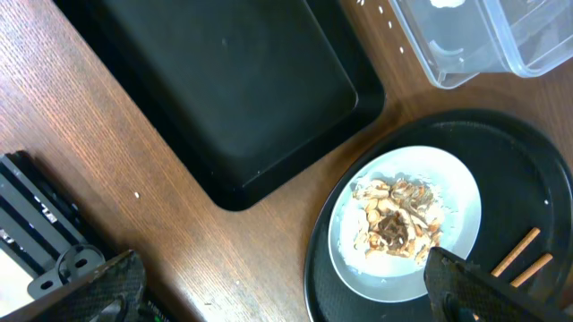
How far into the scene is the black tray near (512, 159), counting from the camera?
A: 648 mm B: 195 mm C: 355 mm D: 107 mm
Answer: C: 355 mm
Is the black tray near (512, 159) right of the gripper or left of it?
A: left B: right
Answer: B: right
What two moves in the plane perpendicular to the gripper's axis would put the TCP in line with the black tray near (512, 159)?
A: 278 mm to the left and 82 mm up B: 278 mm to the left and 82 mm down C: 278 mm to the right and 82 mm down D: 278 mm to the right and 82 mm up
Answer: C: 278 mm to the right and 82 mm down
